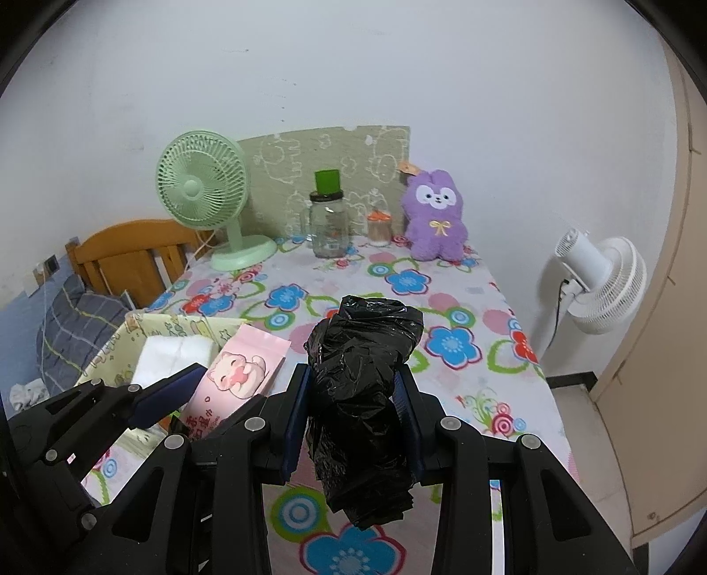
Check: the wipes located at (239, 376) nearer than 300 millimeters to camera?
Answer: Yep.
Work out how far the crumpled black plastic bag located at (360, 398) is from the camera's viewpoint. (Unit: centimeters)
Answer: ~8.9 centimeters.
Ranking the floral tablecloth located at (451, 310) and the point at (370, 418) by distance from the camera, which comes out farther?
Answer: The floral tablecloth located at (451, 310).
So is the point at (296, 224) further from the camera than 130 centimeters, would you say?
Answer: Nope.
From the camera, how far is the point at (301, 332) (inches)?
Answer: ~15.5 inches.
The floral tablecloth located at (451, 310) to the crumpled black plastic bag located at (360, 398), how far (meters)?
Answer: ~0.364 meters.
